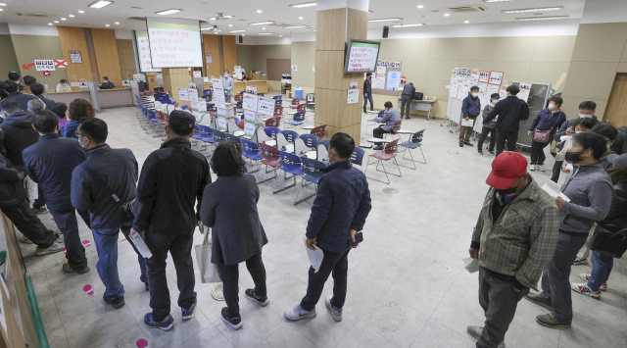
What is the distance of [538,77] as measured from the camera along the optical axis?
34.7 feet

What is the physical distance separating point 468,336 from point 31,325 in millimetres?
3305

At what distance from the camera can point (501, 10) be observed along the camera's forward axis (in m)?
8.32

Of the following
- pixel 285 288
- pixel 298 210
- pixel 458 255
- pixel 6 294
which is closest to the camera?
pixel 6 294

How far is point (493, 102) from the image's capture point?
8.62 metres

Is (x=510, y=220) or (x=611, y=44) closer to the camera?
(x=510, y=220)

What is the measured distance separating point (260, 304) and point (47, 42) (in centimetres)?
1770

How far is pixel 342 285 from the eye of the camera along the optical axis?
268cm

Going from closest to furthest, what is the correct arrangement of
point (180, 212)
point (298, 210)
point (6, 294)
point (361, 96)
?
1. point (6, 294)
2. point (180, 212)
3. point (298, 210)
4. point (361, 96)

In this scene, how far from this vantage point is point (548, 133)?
6.35 metres

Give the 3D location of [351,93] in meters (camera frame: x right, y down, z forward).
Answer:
(0.84, -1.78, 6.83)

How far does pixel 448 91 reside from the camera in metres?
12.7

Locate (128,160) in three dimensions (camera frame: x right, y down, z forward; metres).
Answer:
(-1.57, -0.12, 2.62)

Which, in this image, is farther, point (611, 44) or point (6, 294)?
point (611, 44)

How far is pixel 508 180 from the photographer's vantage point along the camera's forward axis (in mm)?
1819

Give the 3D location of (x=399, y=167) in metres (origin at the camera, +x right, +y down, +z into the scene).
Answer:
(2.01, -0.16, 7.21)

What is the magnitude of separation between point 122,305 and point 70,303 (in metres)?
0.54

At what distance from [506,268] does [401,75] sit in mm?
13201

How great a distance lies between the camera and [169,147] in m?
2.21

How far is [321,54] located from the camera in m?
6.64

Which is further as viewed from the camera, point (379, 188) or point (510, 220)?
point (379, 188)

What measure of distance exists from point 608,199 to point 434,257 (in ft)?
6.29

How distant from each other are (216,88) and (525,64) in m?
10.4
